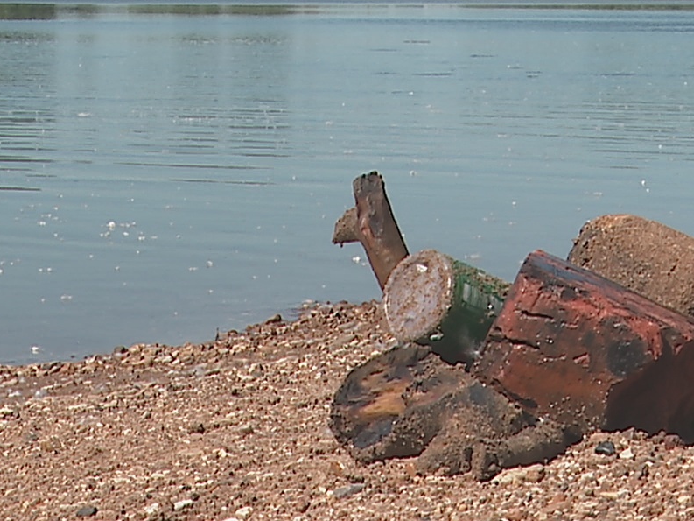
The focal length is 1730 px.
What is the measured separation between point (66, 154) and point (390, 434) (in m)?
17.8

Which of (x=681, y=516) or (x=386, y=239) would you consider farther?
(x=386, y=239)

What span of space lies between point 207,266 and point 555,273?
8391mm

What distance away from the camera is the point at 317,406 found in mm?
8886

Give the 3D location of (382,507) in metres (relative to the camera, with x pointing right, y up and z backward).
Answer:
(0.13, -0.95, -6.74)

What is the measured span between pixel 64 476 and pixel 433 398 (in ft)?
5.95

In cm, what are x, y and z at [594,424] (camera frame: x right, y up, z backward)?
(100, -66, -707)

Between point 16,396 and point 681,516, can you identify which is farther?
point 16,396

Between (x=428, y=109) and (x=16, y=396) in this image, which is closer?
(x=16, y=396)

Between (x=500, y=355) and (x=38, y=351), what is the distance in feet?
17.9

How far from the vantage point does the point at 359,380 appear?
25.8ft

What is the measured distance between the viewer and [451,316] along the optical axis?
7.59 meters

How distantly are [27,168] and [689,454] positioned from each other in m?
16.9

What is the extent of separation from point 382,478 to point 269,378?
296 centimetres

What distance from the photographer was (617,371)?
6961 mm

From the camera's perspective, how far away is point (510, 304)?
7.19m

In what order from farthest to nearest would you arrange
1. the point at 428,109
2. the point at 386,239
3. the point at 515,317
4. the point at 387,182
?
the point at 428,109 > the point at 387,182 > the point at 386,239 > the point at 515,317

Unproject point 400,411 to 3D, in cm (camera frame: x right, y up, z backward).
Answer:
(23, -65, -756)

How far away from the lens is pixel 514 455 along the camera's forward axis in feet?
22.7

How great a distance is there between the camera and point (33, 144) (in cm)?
2598

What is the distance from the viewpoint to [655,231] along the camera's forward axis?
312 inches

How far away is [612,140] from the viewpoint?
26.5 metres

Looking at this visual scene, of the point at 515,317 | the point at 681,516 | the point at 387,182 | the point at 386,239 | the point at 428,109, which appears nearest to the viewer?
the point at 681,516
